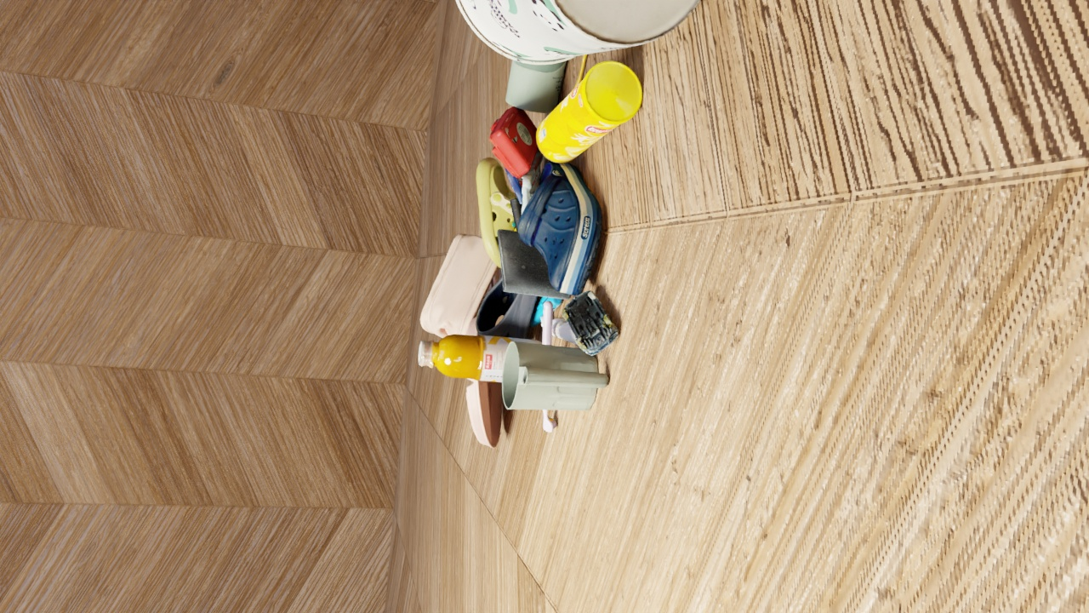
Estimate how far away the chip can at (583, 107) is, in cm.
97.5
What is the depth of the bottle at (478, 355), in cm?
115.7
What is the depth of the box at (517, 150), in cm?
118.2
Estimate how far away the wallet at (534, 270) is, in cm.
110.8
